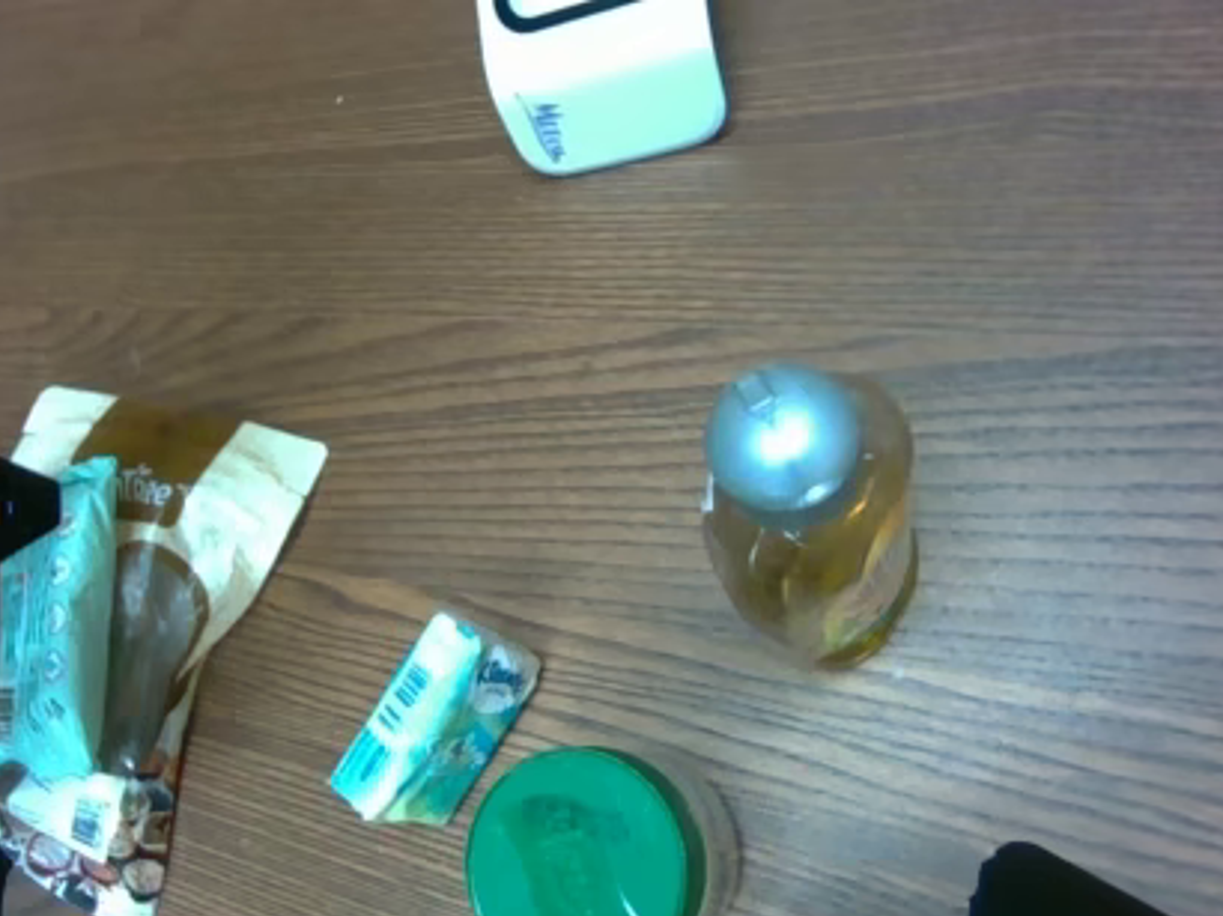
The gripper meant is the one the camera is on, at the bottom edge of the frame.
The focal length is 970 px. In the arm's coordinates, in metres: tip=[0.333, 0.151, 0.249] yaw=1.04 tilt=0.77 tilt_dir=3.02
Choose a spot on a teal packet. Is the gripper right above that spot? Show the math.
Teal packet: pixel (457, 690)
Spot straight below the gripper: (789, 823)
Offset right in the image ≈ -0.102 m
Offset up in the image ≈ 0.043 m
Image right, in the arm's axes = (cos(yaw), sin(yaw)) = (cos(1.04), sin(1.04)) = (0.506, 0.862)
Image up, in the arm's axes = (-sin(yaw), cos(yaw)) = (-0.862, 0.506)
Move = offset right · image right + offset up · image up = -0.102 · (0.506, 0.862) + 0.043 · (-0.862, 0.506) = (-0.089, -0.066) m
New position = tip + move = (0.333, 0.151) + (-0.089, -0.066) = (0.244, 0.085) m
Length of the move = √((-0.089)² + (-0.066)²) = 0.111 m
Lined up (within 0.02 m)? 0.111 ≥ 0.02, so no
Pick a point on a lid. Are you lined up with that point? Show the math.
Lid: pixel (783, 422)
Spot straight below the gripper: (789, 823)
Offset right in the image ≈ 0.020 m
Offset up in the image ≈ 0.080 m
Image right, in the arm's axes = (cos(yaw), sin(yaw)) = (cos(1.04), sin(1.04)) = (0.506, 0.862)
Image up, in the arm's axes = (-sin(yaw), cos(yaw)) = (-0.862, 0.506)
Move = offset right · image right + offset up · image up = 0.020 · (0.506, 0.862) + 0.080 · (-0.862, 0.506) = (-0.059, 0.058) m
New position = tip + move = (0.333, 0.151) + (-0.059, 0.058) = (0.274, 0.209) m
Length of the move = √((-0.059)² + 0.058²) = 0.083 m
Lined up (within 0.02 m)? 0.083 ≥ 0.02, so no
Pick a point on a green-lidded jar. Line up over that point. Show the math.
Green-lidded jar: pixel (604, 845)
Spot straight below the gripper: (789, 823)
Offset right in the image ≈ -0.042 m
Offset up in the image ≈ -0.005 m
Image right, in the arm's axes = (cos(yaw), sin(yaw)) = (cos(1.04), sin(1.04)) = (0.506, 0.862)
Image up, in the arm's axes = (-sin(yaw), cos(yaw)) = (-0.862, 0.506)
Move = offset right · image right + offset up · image up = -0.042 · (0.506, 0.862) + (-0.005) · (-0.862, 0.506) = (-0.017, -0.039) m
New position = tip + move = (0.333, 0.151) + (-0.017, -0.039) = (0.316, 0.112) m
Length of the move = √((-0.017)² + (-0.039)²) = 0.043 m
Lined up before the move (within 0.02 m)? 0.043 ≥ 0.02, so no
